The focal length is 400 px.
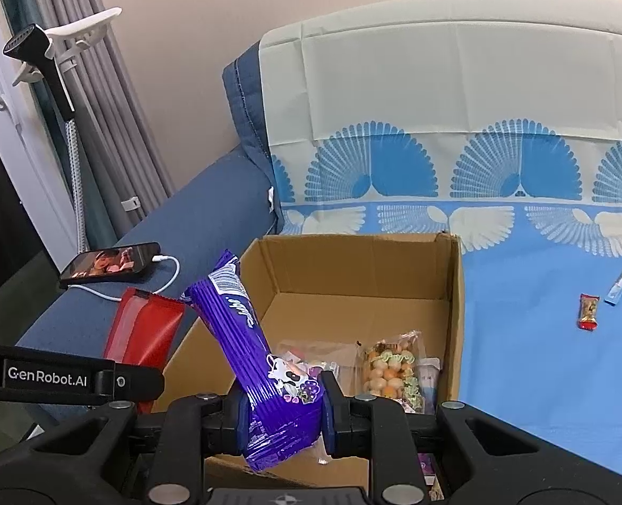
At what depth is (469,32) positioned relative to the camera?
0.613 meters

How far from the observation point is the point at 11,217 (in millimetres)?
1022

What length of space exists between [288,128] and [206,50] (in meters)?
0.403

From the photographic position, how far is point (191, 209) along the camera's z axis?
0.674 m

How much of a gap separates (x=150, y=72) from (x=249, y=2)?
381 millimetres

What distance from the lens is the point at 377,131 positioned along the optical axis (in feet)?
2.449

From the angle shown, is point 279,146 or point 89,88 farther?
point 89,88

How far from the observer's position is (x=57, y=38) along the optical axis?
64.4 centimetres

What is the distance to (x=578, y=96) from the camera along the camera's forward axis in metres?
0.582

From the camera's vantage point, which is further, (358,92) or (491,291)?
(358,92)

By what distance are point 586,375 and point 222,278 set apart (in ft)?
1.498

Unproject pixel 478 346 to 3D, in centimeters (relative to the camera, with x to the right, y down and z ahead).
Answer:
(22.2, 11.8, 47.7)

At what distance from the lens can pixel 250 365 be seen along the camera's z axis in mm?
124

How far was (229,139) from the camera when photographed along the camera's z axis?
1.086 m

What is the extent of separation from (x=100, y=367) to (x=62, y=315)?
39.5 cm

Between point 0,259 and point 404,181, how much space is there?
4.338 ft

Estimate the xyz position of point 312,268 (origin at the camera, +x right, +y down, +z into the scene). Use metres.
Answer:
(0.002, 0.023, 0.571)

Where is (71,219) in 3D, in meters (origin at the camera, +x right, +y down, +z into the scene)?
(-0.749, -0.119, 1.086)

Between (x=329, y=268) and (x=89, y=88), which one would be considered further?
(x=89, y=88)

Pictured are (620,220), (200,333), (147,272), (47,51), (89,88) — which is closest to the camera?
(200,333)

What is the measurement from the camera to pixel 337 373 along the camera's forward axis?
0.433m

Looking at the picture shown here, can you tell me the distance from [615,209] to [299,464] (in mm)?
729

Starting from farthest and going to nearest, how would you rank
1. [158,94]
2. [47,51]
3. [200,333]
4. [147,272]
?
[158,94] > [47,51] > [147,272] > [200,333]
